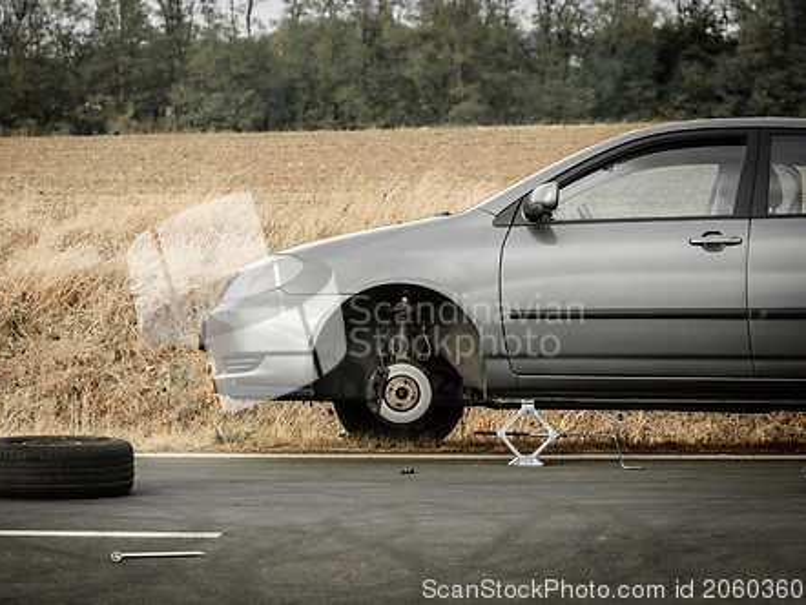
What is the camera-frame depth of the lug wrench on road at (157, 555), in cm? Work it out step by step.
Opposite edges: (109, 556), (204, 556)
True span parallel to the image plane ≈ 37.9 cm
Span in the image = 204 − 109 = 95 px
Focal length ≈ 2630 px
Depth = focal length × true span ÷ span in the image = 2630 × 37.9 ÷ 95 = 1049.2 cm
